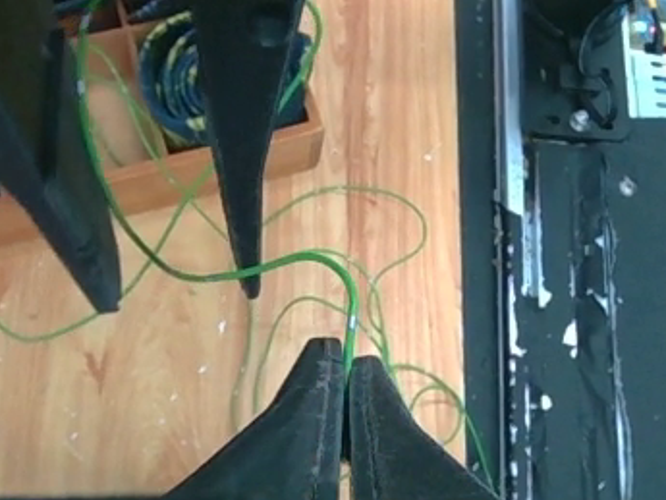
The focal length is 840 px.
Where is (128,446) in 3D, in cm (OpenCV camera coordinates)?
(-10.8, 10.4, 44.0)

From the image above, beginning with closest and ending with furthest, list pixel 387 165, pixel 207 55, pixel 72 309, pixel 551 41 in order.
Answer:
pixel 207 55 < pixel 72 309 < pixel 387 165 < pixel 551 41

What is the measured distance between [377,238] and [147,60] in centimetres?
16.5

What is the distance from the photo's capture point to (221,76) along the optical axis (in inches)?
5.56

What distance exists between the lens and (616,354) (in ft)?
1.584

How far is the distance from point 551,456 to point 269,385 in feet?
0.533

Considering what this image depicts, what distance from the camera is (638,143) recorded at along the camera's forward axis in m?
0.535

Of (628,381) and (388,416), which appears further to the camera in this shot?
(628,381)

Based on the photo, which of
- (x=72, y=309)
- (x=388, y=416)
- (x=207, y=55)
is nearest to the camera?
(x=388, y=416)

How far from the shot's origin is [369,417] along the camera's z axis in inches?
4.18

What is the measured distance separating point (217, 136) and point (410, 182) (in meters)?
0.366

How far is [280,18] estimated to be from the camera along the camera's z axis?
133 mm

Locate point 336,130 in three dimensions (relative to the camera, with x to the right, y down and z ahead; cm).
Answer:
(0.3, -7.4, 51.9)

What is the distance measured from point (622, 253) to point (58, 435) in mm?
342

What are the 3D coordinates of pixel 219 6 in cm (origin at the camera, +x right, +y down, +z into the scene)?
(-1.7, -3.7, 12.8)

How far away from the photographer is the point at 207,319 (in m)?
0.469

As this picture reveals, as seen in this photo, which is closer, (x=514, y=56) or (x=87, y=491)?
(x=87, y=491)

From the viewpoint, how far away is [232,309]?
472mm

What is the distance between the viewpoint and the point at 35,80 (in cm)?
15.4

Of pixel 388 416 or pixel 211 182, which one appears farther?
pixel 211 182

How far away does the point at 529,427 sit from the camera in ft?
1.536

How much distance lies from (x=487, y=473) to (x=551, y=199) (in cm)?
17.4

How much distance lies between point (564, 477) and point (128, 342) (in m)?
0.253
